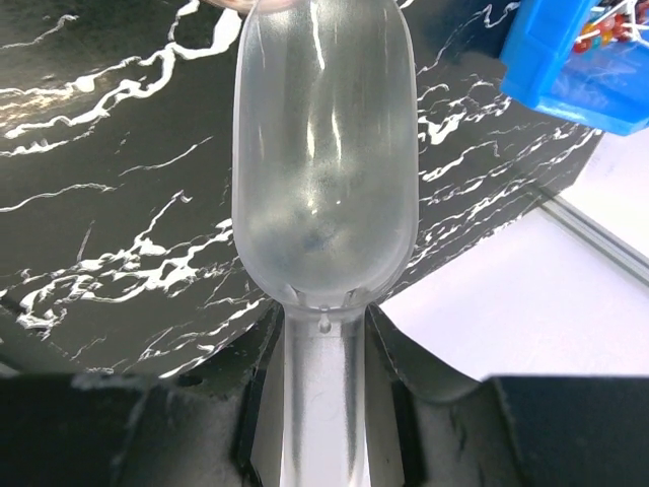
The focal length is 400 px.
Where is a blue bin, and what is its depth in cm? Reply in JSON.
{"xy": [595, 88], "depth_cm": 31.1}
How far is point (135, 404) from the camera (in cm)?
3.5
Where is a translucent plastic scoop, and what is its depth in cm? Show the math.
Pixel: (326, 182)
Endpoints: (236, 243), (413, 243)
Size in pixels = 413 - 236 = 177 px
Real size: about 5.7 cm
Distance from the camera = focal length * real size / size in pixels = 400 * 5.7 / 177 = 12.9 cm
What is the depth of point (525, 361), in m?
0.527
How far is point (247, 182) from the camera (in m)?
0.125
